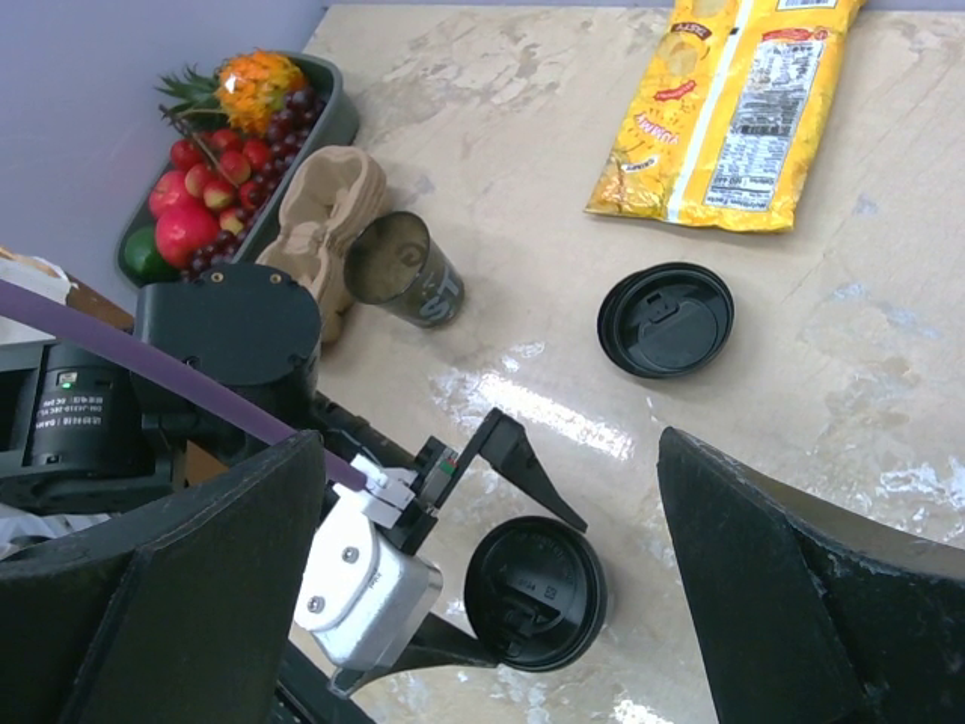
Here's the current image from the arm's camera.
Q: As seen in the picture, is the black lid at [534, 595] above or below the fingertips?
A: Below.
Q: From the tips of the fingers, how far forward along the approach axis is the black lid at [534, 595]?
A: 3.9 cm.
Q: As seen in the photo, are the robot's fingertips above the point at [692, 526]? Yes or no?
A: Yes.
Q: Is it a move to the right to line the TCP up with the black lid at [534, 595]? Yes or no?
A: Yes.
